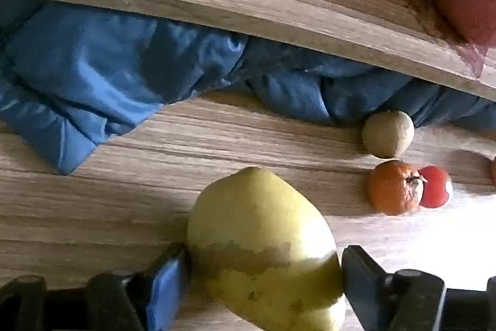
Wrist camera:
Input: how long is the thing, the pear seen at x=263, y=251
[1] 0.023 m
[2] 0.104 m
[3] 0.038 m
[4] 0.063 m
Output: 4
